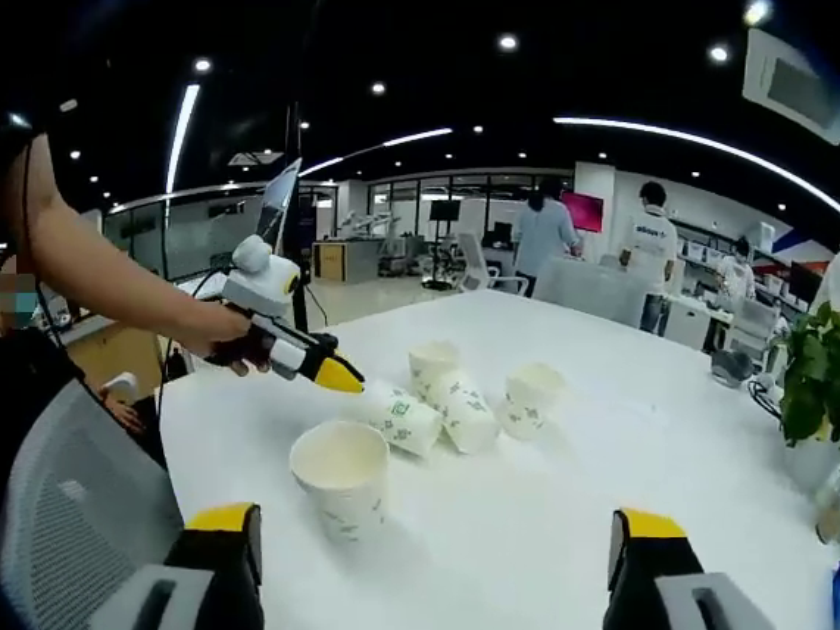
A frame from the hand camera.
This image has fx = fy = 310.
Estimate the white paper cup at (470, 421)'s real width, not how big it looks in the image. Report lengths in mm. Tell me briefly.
Roughly 52mm.
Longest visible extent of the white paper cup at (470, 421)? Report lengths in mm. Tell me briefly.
around 108mm
